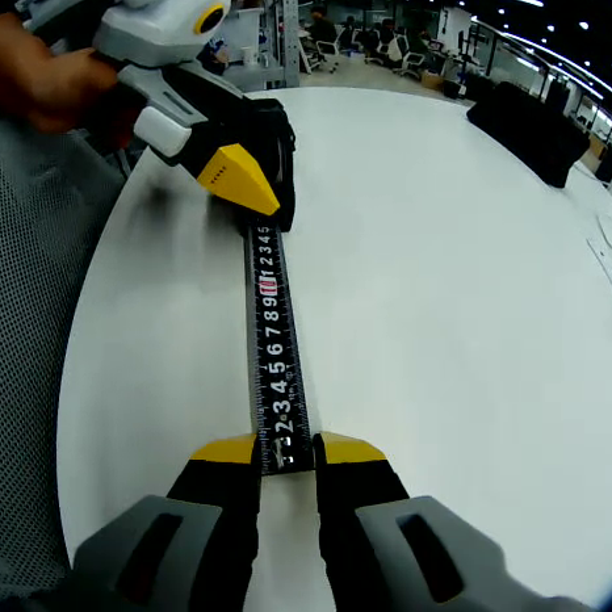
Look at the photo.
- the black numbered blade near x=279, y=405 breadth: 0.9 in
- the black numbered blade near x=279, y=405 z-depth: 4.7 in
